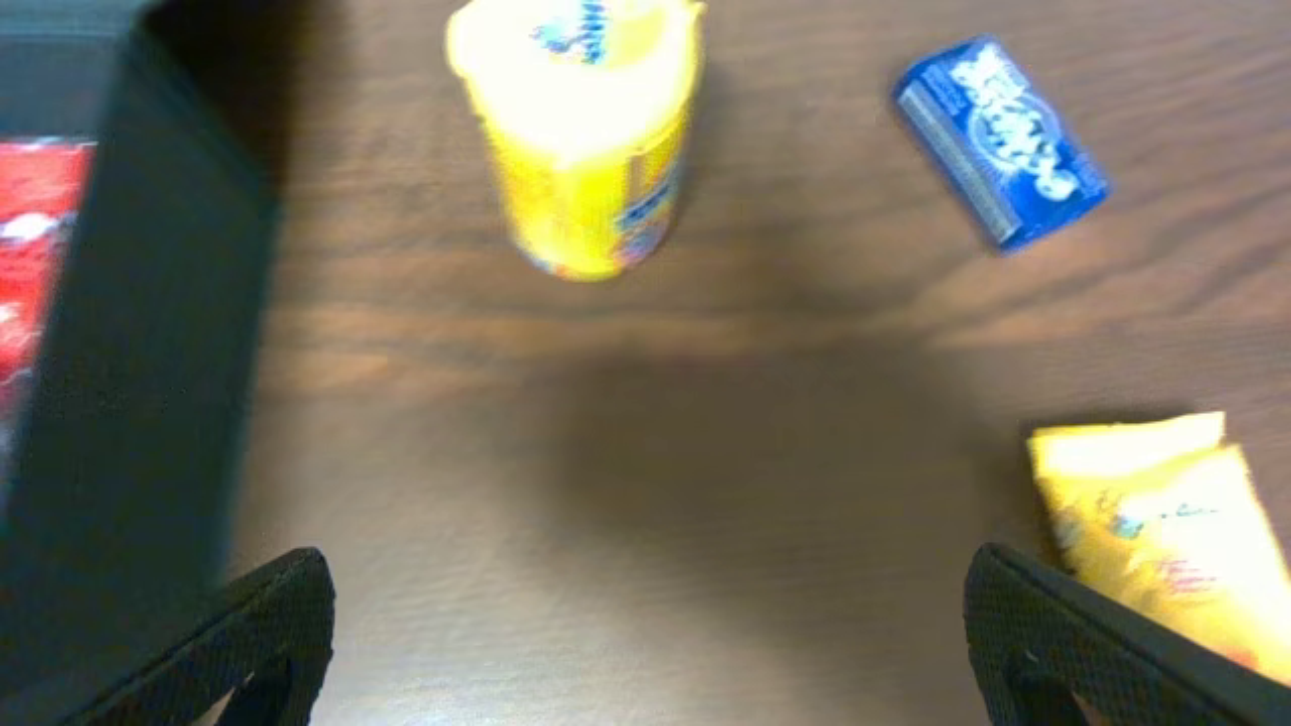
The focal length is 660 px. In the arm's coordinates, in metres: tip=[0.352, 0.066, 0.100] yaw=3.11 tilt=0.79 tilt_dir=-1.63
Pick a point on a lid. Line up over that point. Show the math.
Lid: at (575, 69)
Spot straight below the gripper: (628, 606)
Offset right in the picture ≈ -0.015 m
Offset up in the picture ≈ 0.114 m
Picture right, in the arm's axes = (cos(yaw), sin(yaw)) = (cos(3.11), sin(3.11)) = (-1.000, 0.032)
Picture up, in the arm's axes = (-sin(yaw), cos(yaw)) = (-0.032, -1.000)
Move = offset right × picture right + offset up × picture up = -0.015 × (-1.000, 0.032) + 0.114 × (-0.032, -1.000) = (0.011, -0.114) m
Target = tip + move = (0.352, 0.066) + (0.011, -0.114) = (0.363, -0.048) m
Distance to move = √(0.011² + (-0.114)²) = 0.115 m
Lined up to begin with (within 0.02 m)? 0.115 ≥ 0.02, so no
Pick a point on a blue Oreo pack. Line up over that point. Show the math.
Blue Oreo pack: at (1029, 180)
Spot straight below the gripper: (628, 606)
Offset right in the picture ≈ 0.138 m
Offset up in the picture ≈ 0.139 m
Picture right, in the arm's axes = (cos(yaw), sin(yaw)) = (cos(3.11), sin(3.11)) = (-1.000, 0.032)
Picture up, in the arm's axes = (-sin(yaw), cos(yaw)) = (-0.032, -1.000)
Move = offset right × picture right + offset up × picture up = 0.138 × (-1.000, 0.032) + 0.139 × (-0.032, -1.000) = (-0.142, -0.135) m
Target = tip + move = (0.352, 0.066) + (-0.142, -0.135) = (0.210, -0.069) m
Distance to move = √((-0.142)² + (-0.135)²) = 0.196 m
Lined up to begin with (within 0.02 m)? 0.196 ≥ 0.02, so no
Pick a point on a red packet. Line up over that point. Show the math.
Red packet: at (43, 164)
Spot straight below the gripper: (628, 606)
Offset right in the picture ≈ -0.172 m
Offset up in the picture ≈ 0.117 m
Picture right, in the arm's axes = (cos(yaw), sin(yaw)) = (cos(3.11), sin(3.11)) = (-1.000, 0.032)
Picture up, in the arm's axes = (-sin(yaw), cos(yaw)) = (-0.032, -1.000)
Move = offset right × picture right + offset up × picture up = -0.172 × (-1.000, 0.032) + 0.117 × (-0.032, -1.000) = (0.168, -0.123) m
Target = tip + move = (0.352, 0.066) + (0.168, -0.123) = (0.520, -0.057) m
Distance to move = √(0.168² + (-0.123)²) = 0.208 m
Lined up to begin with (within 0.02 m)? 0.208 ≥ 0.02, so no
